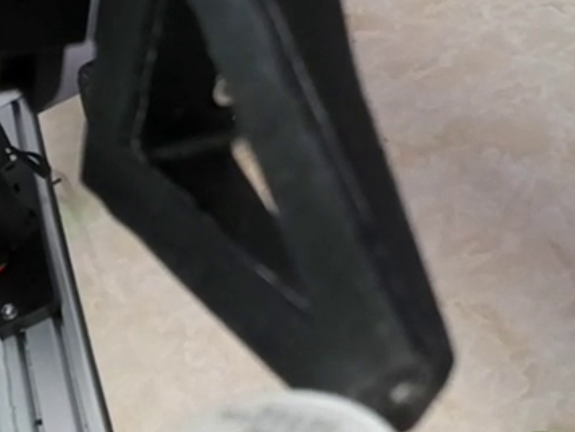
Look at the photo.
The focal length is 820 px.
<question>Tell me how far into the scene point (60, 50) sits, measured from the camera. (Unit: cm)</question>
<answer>approx. 13 cm</answer>
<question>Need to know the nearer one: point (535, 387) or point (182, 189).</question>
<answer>point (182, 189)</answer>
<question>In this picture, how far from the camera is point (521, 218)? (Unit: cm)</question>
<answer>approx. 52 cm</answer>
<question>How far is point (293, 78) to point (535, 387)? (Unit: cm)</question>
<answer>approx. 40 cm</answer>
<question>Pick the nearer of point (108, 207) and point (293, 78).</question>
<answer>point (293, 78)</answer>
